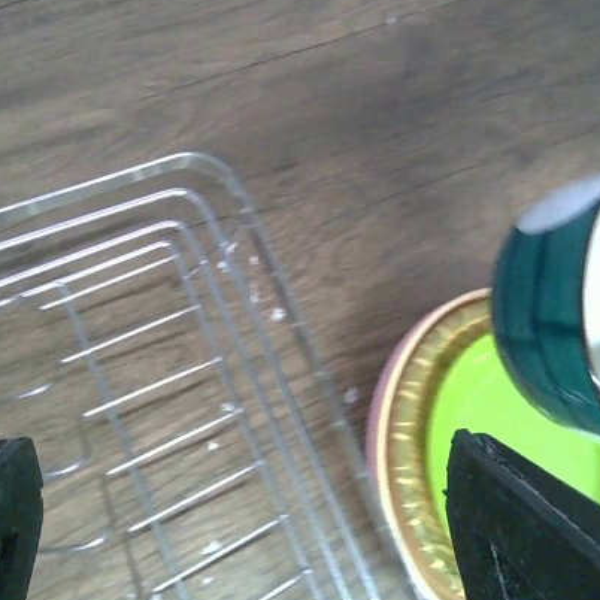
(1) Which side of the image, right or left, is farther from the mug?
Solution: Left
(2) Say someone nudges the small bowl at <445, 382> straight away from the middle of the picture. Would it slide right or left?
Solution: Right
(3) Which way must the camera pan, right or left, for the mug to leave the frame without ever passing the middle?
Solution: Left
